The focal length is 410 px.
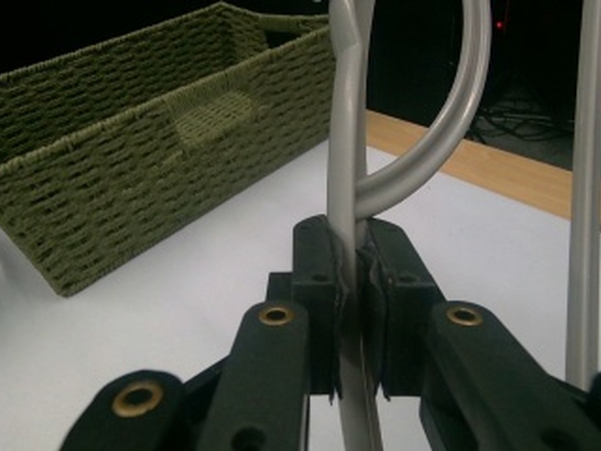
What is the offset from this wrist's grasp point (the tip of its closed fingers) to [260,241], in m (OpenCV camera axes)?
(-0.047, 0.006, 0.252)

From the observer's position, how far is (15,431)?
26.1 centimetres

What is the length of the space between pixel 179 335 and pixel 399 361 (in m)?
0.247

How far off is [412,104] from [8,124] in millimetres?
1333

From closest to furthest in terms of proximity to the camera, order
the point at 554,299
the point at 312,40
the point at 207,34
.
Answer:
the point at 554,299 → the point at 312,40 → the point at 207,34

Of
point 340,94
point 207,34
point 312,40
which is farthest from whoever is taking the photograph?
point 207,34

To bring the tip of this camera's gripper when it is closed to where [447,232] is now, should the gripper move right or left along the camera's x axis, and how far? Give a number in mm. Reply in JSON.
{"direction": "right", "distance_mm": 112}

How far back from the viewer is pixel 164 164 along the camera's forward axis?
0.359 m

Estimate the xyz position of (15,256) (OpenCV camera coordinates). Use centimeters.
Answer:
(-27.7, 3.0, 40.0)

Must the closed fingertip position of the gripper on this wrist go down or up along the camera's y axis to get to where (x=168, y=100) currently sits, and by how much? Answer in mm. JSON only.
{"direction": "up", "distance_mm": 112}

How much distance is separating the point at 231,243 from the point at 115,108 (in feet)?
1.040

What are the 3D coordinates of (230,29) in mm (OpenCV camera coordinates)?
(-104, -293, 609)

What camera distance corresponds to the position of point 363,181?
0.108 m

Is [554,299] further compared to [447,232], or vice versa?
[447,232]

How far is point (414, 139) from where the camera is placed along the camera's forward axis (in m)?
0.492

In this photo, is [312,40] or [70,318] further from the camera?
[312,40]

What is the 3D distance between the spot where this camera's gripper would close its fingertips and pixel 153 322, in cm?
24.3

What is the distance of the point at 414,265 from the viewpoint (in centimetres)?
8.4

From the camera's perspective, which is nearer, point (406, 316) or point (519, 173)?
point (406, 316)

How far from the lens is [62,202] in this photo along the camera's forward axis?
0.315 meters

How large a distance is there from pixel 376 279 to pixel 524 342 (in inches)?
8.49

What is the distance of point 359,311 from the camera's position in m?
0.097

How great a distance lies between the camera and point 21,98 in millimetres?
479

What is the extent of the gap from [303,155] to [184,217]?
0.154 m

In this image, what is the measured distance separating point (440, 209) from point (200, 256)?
0.216 metres

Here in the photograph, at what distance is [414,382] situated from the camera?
0.082m

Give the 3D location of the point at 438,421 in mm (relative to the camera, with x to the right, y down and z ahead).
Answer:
(24, 34, 70)
